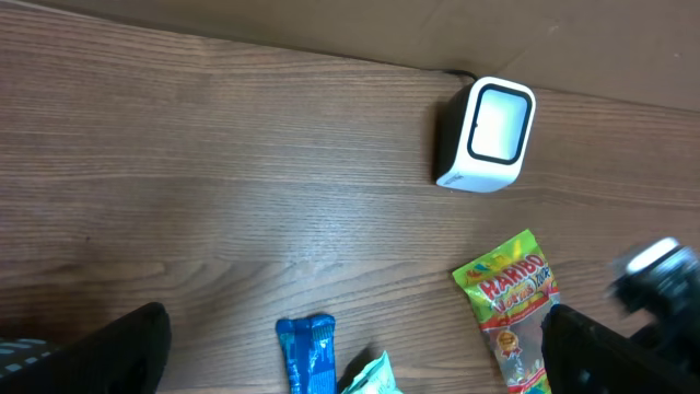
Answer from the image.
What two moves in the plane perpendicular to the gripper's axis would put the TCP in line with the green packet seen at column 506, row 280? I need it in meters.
The sideways and vertical offset from the gripper's axis to the green packet seen at column 506, row 280 is 0.202m to the right and 0.229m down.
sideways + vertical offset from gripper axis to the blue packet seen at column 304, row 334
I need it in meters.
In the gripper's frame, pointing the fingers straight at the blue packet seen at column 304, row 334 calls for a shift of 0.049m to the left and 0.216m down.
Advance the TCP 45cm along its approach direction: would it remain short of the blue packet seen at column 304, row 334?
no
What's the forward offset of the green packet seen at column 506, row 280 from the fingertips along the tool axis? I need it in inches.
Roughly 11.7in ahead of the tips.
